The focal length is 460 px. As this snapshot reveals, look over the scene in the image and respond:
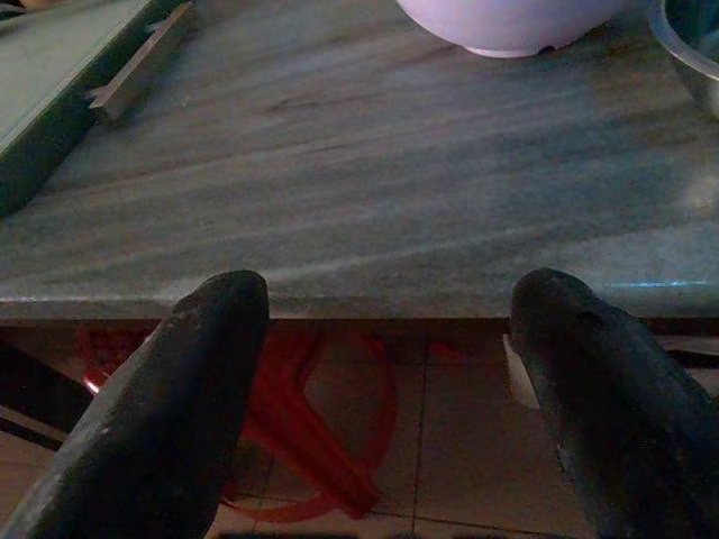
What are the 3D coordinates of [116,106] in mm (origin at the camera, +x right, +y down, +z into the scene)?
(-147, -97, 269)

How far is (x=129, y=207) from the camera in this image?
219mm

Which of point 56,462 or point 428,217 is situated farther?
point 428,217

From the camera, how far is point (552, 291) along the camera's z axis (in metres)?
0.092

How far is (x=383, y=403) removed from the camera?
0.832 m

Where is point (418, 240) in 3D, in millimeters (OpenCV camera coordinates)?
(19, -10, 162)

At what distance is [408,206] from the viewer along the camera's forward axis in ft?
0.570

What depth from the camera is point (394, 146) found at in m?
0.198

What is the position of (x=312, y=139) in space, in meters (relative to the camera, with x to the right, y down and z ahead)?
(-0.024, -0.061, 0.217)

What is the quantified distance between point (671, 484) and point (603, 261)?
3.73 inches

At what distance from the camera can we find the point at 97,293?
0.188 meters

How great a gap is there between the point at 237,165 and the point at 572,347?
182 mm

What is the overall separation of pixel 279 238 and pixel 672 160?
0.143 metres

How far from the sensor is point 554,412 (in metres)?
0.079

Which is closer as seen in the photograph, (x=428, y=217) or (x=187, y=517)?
(x=187, y=517)

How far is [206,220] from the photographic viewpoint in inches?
7.85

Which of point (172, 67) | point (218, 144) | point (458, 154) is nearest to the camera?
point (458, 154)

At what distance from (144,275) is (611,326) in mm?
172

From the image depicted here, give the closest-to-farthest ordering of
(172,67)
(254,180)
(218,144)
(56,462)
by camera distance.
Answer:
(56,462) → (254,180) → (218,144) → (172,67)

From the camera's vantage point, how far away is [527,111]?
189mm

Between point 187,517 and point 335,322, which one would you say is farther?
point 335,322

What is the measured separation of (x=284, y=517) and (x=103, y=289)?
742 mm

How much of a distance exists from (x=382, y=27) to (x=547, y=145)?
0.152 metres
